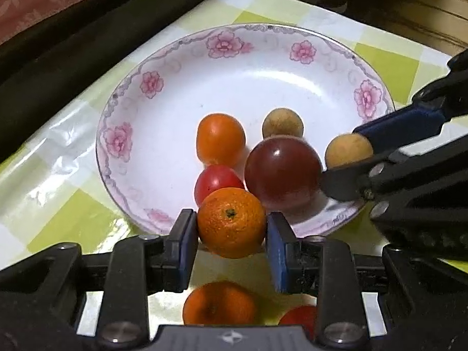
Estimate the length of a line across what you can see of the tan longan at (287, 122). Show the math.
Real size ≈ 2.4 cm
Opposite edges: (262, 124), (302, 121)
Size in the image = √((302 − 262)² + (124 − 121)²) = 40 px
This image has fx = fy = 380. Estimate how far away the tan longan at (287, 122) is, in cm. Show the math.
Depth = focal length × real size / size in the image = 380 × 2.4 / 40 = 22.8 cm
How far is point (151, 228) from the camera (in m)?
0.180
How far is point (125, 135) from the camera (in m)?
0.241
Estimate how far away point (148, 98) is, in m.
0.265
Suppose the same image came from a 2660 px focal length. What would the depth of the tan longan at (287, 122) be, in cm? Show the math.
Depth = focal length × real size / size in the image = 2660 × 2.4 / 40 = 159.6 cm
